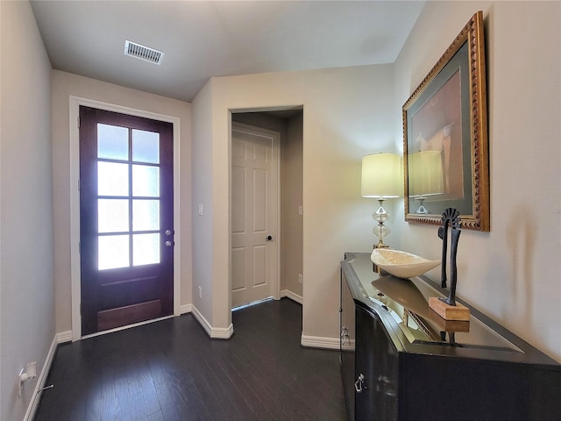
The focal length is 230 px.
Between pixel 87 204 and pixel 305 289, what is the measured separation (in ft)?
7.31

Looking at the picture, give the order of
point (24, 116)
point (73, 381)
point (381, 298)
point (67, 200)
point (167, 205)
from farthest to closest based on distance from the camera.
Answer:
point (167, 205) > point (67, 200) > point (73, 381) > point (24, 116) > point (381, 298)

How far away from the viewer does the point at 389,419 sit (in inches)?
28.6

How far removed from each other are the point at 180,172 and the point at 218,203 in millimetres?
818

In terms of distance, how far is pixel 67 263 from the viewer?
2.14 m

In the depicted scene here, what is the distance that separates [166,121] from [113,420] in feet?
8.53

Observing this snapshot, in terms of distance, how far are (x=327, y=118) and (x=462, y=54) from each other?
1.13 metres

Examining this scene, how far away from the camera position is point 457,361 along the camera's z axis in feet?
2.05

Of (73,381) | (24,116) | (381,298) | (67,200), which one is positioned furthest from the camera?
(67,200)

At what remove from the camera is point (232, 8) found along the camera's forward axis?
57.4 inches

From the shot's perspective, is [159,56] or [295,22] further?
[159,56]

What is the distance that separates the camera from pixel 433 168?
125 cm

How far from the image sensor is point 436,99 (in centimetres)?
120

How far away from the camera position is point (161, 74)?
2.18m

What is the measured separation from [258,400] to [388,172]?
1.76 metres

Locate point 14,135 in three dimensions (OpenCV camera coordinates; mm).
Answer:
(-1399, -394, 1210)

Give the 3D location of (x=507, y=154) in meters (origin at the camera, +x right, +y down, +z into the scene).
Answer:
(0.80, -0.20, 0.81)

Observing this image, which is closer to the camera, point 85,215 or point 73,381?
point 73,381

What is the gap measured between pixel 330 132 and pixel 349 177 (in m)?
0.44

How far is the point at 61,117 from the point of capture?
2.11 meters

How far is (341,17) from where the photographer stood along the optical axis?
1.51 m

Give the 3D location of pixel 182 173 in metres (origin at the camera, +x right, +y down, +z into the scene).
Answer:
(-1.15, -0.44, 2.70)

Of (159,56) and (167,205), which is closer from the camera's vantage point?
(159,56)
